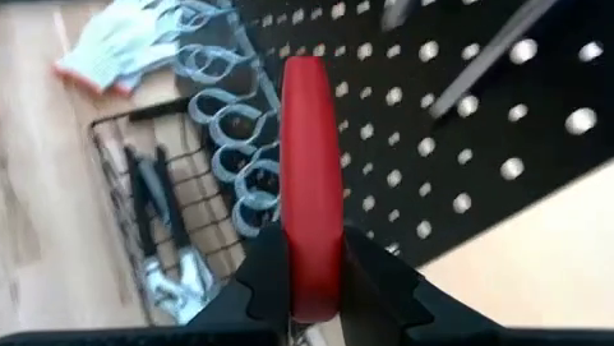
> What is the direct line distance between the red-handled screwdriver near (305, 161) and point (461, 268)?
43.9 centimetres
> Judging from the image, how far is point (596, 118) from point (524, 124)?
1.9 centimetres
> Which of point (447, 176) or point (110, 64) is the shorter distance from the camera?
point (447, 176)
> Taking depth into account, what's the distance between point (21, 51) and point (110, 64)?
10.5 centimetres
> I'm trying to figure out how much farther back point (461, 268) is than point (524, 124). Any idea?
35.8 centimetres
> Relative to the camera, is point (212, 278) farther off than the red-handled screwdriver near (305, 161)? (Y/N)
Y
